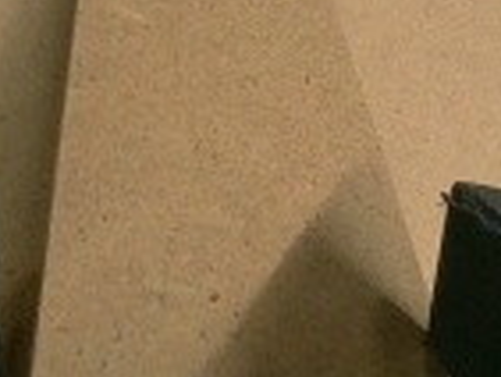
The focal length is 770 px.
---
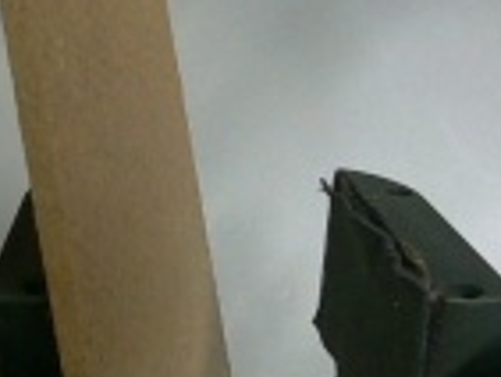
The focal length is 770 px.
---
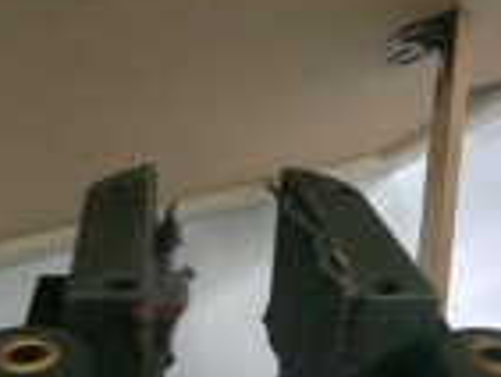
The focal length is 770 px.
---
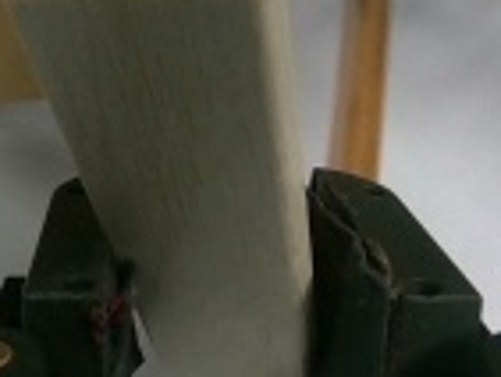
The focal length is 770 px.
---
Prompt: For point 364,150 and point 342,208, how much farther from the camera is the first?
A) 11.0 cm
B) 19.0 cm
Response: B

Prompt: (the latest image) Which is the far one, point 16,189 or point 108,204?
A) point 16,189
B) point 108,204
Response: A

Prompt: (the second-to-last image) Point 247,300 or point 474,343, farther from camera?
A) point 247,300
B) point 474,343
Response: A

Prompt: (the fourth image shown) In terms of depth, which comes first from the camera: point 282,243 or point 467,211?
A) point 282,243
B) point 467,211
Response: A

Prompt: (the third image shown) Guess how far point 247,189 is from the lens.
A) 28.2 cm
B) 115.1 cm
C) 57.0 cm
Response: A

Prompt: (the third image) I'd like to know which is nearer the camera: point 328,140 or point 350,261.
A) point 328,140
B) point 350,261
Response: B

